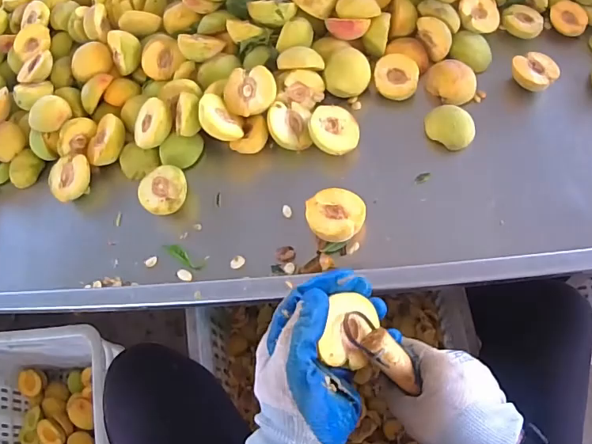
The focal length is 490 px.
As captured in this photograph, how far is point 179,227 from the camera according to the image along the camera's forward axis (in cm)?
54.9

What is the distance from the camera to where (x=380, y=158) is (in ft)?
1.798

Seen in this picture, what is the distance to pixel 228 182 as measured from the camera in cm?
57.8

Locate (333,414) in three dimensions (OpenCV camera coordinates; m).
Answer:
(0.024, 0.128, 0.307)

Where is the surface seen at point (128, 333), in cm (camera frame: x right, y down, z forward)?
(-33.1, 21.6, 90.1)

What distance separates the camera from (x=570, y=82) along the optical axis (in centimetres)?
57.6

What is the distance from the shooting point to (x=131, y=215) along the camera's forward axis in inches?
22.19

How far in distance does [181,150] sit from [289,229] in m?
0.168

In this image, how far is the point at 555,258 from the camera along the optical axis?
40.9 cm

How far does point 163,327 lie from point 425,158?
62.3 cm

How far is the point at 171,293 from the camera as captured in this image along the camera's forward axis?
457 millimetres

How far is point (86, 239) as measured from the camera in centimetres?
56.1

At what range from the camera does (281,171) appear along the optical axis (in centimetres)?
56.4

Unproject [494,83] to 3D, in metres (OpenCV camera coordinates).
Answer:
(0.253, -0.182, 0.575)
